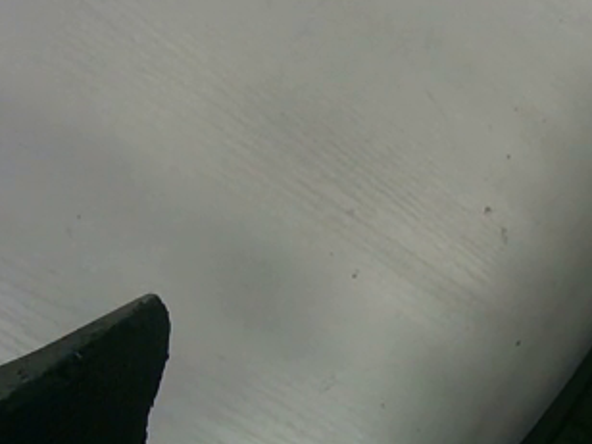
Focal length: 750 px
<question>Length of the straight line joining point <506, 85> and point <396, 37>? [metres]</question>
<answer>My estimate is 0.048 m.</answer>
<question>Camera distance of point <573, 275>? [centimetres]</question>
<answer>Point <573, 275> sits about 29.5 cm away.</answer>
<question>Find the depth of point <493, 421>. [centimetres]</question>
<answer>I'd estimate 29.3 cm.</answer>
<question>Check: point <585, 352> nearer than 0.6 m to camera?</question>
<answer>yes</answer>
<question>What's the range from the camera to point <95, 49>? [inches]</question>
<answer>The camera is 10.9 in from point <95, 49>.</answer>
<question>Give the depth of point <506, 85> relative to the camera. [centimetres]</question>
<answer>29.0 cm or so.</answer>
